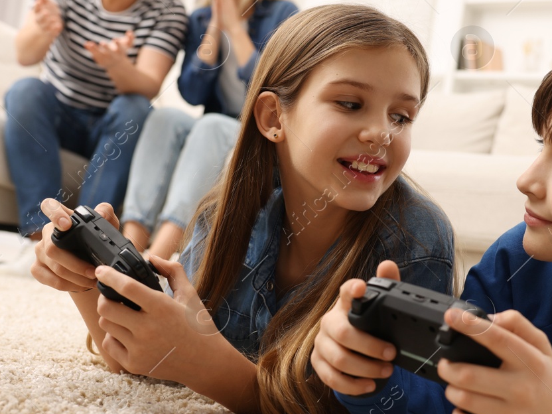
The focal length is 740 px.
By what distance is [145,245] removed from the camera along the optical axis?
1.88 metres

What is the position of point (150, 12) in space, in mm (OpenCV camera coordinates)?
(-355, -557, 2142)

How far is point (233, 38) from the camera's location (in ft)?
6.33

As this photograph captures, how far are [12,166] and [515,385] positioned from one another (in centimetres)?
185

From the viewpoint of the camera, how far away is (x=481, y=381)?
0.52 meters

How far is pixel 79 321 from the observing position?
55.1 inches

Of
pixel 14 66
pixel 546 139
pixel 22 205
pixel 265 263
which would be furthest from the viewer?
pixel 14 66

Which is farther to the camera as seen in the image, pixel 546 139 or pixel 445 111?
pixel 445 111

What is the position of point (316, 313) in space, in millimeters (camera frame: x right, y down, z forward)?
(47, 121, 849)

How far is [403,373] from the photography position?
2.42ft

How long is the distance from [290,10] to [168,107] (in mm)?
436

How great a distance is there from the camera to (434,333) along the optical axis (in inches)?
20.8

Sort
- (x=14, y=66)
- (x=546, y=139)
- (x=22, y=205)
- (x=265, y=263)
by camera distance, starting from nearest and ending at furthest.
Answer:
(x=546, y=139) → (x=265, y=263) → (x=22, y=205) → (x=14, y=66)

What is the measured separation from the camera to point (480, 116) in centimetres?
239

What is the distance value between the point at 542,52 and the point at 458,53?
1.31ft

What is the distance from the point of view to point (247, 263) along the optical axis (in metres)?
0.98

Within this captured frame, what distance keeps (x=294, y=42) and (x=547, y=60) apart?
2.80 metres

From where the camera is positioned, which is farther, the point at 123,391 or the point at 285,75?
the point at 285,75

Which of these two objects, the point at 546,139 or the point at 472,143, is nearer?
the point at 546,139

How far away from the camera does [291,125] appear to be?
0.96 metres

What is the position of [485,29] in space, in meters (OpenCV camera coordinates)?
(1.05, -0.89, 3.61)

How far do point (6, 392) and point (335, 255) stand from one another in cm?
39

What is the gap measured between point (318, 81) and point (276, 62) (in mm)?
103
